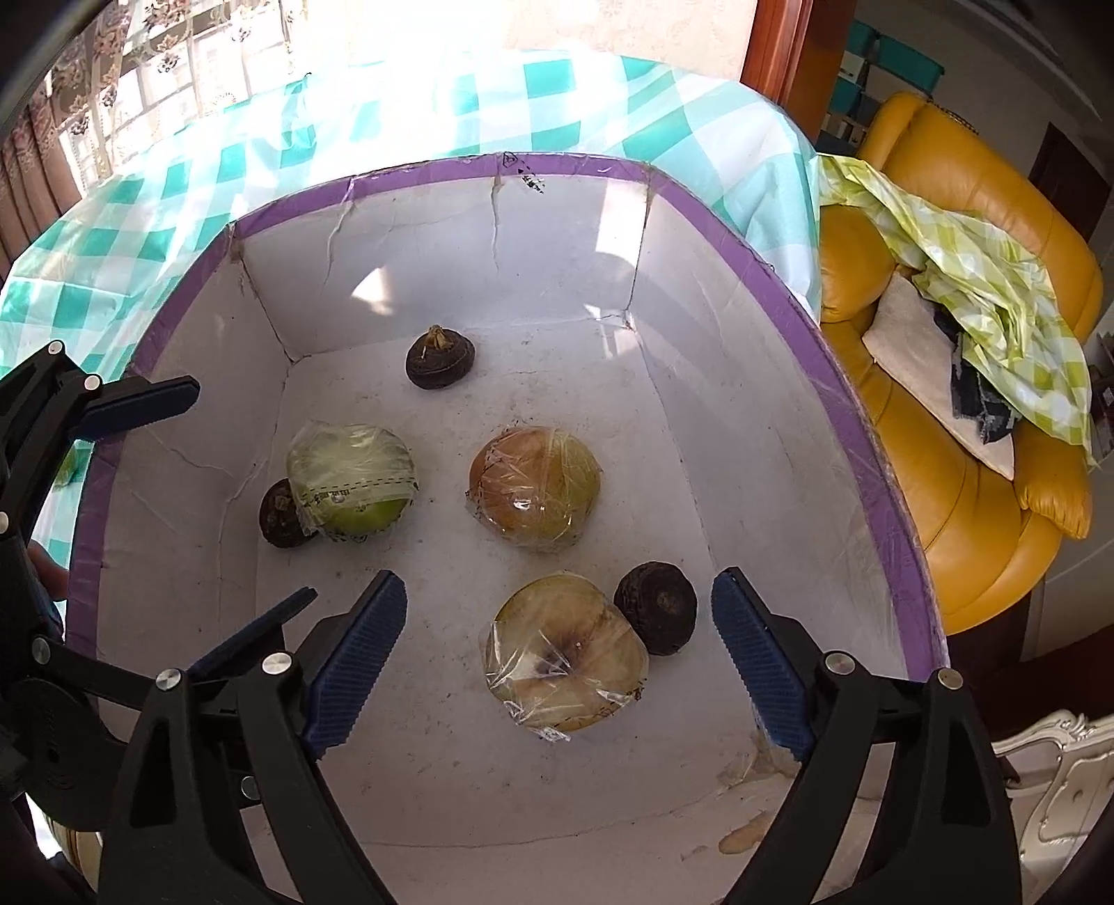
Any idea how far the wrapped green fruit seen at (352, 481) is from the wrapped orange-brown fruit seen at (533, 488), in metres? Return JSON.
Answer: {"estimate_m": 0.077}
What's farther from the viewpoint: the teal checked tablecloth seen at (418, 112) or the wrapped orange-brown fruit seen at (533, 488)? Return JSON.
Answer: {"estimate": "teal checked tablecloth"}
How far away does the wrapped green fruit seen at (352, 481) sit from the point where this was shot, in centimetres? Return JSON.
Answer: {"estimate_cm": 16.5}
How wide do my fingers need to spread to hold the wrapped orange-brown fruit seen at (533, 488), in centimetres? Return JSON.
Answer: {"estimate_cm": 5.8}
